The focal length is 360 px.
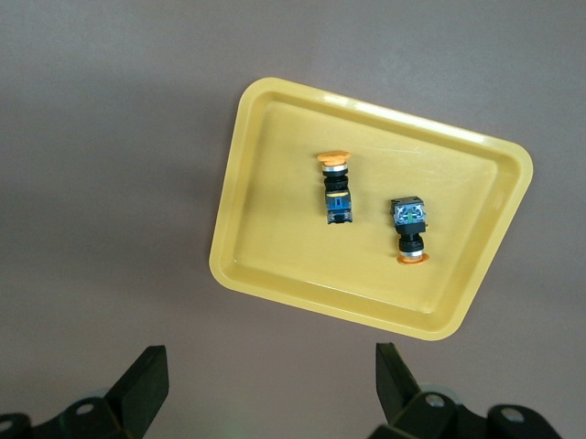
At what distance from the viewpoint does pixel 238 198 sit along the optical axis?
0.432 m

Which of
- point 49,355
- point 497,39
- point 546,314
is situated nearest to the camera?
point 497,39

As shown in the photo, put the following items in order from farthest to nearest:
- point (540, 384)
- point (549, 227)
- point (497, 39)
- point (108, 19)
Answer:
point (540, 384), point (549, 227), point (108, 19), point (497, 39)

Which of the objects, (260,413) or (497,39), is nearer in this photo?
(497,39)

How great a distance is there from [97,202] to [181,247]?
0.125 metres

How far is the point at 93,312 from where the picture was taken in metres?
0.522

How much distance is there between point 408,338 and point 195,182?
0.359 meters

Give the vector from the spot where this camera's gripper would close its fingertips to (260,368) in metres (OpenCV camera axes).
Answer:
(-0.041, 0.161, 0.366)

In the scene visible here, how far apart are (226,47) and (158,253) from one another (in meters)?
0.278

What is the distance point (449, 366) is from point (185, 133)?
478mm

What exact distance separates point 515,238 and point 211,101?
0.405m

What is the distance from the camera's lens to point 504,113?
15.51 inches

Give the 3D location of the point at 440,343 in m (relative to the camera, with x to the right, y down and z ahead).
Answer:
(0.204, 0.171, 0.492)

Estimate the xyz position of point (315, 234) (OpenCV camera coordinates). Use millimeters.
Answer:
(26, 18, 457)

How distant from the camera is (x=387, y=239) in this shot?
1.481ft

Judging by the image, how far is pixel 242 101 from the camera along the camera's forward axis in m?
0.384

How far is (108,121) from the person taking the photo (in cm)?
43.2

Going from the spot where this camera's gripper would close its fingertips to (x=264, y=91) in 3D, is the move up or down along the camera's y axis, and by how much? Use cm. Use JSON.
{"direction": "up", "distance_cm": 19.8}

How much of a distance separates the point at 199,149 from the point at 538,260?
447 mm

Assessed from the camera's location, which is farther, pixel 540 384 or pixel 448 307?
pixel 540 384

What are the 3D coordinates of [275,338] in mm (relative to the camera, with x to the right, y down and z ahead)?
(-29, 171, 511)

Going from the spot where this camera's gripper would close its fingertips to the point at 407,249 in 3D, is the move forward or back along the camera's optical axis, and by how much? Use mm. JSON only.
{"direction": "forward", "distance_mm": 256}

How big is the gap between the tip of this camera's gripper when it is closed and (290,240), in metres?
0.301

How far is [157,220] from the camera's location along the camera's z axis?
468mm

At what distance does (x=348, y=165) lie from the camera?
426mm

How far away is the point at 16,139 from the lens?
44.9 cm

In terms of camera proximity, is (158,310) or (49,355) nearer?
(158,310)
